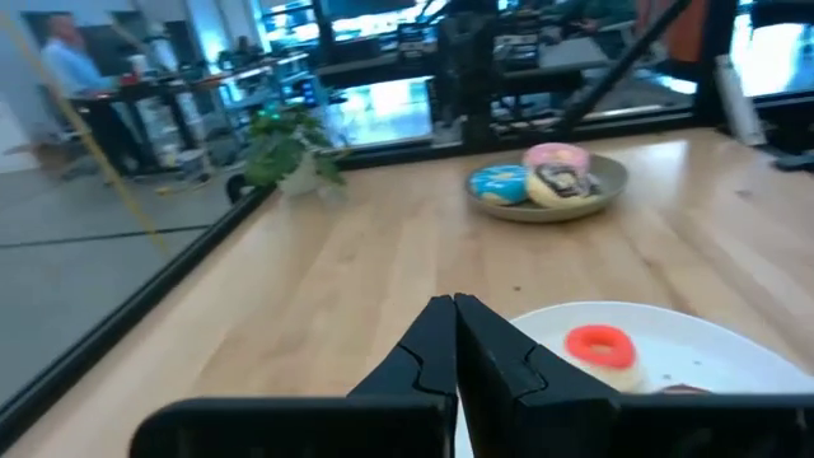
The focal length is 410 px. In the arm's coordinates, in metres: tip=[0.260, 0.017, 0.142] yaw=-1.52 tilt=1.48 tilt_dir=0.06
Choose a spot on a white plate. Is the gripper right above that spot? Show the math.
White plate: at (712, 350)
Spot straight below the gripper: below the picture
Offset right in the picture ≈ 0.157 m
Offset up in the picture ≈ 0.105 m
Picture right, in the arm's axes = (cos(yaw), sin(yaw)) = (cos(-1.52), sin(-1.52)) = (0.051, -0.999)
Picture up, in the arm's axes = (-sin(yaw), cos(yaw)) = (0.999, 0.051)
Move = offset right × picture right + offset up × picture up = 0.157 × (0.051, -0.999) + 0.105 × (0.999, 0.051) = (0.113, -0.151) m
New position = tip + move = (0.260, 0.017) + (0.113, -0.151) = (0.373, -0.134) m
Length of the move = √(0.113² + (-0.151)²) = 0.189 m
Lined up (within 0.02 m)? 0.189 ≥ 0.02, so no
